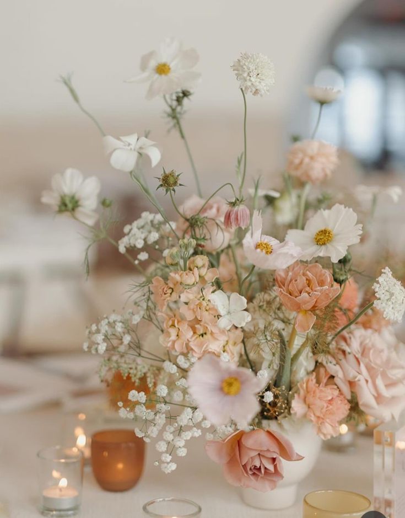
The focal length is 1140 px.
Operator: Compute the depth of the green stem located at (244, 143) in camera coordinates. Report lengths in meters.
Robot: It's about 1.102 m away.
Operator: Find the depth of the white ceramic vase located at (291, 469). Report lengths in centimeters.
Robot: Maybe 119.5 cm.
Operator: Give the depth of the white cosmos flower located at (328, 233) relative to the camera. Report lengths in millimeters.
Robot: I'd say 1119 mm.
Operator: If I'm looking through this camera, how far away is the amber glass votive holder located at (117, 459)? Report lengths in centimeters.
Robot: It's roughly 123.4 cm from the lens.
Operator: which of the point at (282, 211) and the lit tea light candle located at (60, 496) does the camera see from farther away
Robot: That would be the point at (282, 211).
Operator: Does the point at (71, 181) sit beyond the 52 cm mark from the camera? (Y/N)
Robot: Y
